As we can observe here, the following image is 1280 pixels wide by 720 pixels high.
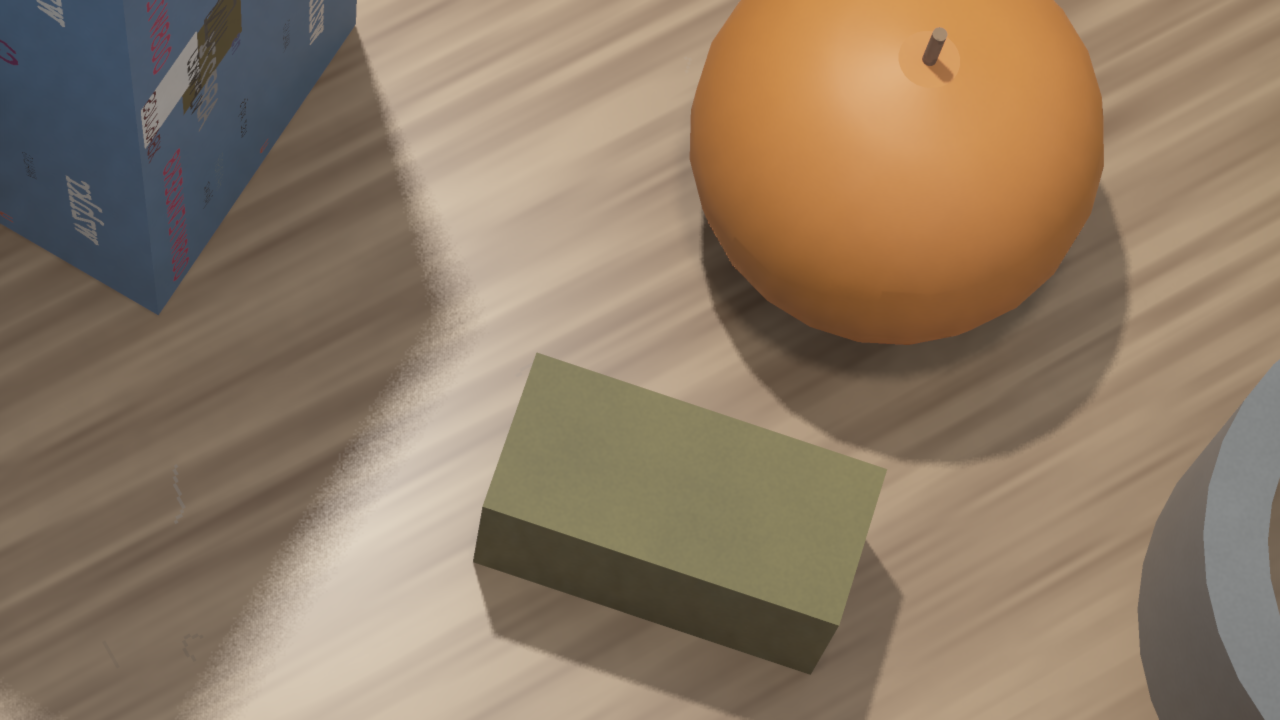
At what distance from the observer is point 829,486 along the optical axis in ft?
1.92

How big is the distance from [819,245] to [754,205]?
0.01 meters

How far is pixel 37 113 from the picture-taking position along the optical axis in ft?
1.83

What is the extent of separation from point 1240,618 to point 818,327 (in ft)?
0.30

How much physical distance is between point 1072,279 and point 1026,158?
0.214 ft

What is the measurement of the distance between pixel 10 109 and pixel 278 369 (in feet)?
0.26

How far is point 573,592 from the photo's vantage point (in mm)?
609

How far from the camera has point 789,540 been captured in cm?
58.2

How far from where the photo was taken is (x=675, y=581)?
0.58 meters

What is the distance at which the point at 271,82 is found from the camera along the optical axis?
60.5 centimetres

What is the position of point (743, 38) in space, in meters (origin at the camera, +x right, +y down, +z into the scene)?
(0.018, -0.055, 0.591)

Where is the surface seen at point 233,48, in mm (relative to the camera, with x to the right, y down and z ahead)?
(-67, -52, 568)

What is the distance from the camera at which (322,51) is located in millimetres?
629

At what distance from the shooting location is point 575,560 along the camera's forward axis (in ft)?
1.94

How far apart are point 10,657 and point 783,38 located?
17.2 centimetres

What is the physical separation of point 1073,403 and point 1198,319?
0.098 feet

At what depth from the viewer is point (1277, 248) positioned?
646 millimetres

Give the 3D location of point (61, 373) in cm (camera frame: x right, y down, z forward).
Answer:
(-10.4, 0.2, 61.5)
